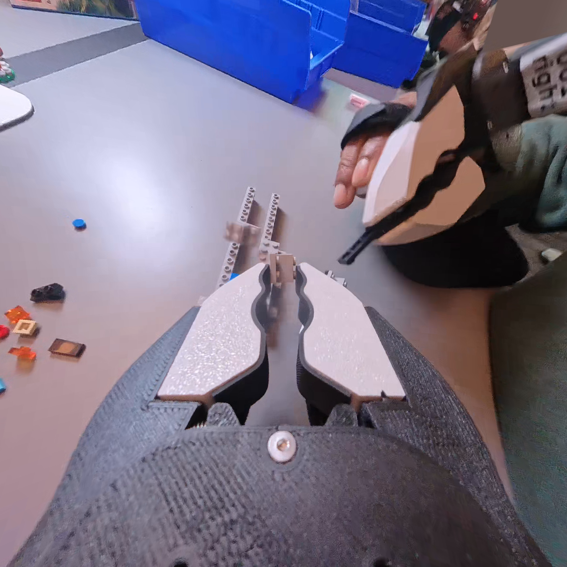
The range from the camera to the black bar at pixel (353, 250) is 5 inches.
The range from the camera to the table at pixel (138, 138) is 10 inches.
The range from the camera to point (530, 335) is 8 inches.
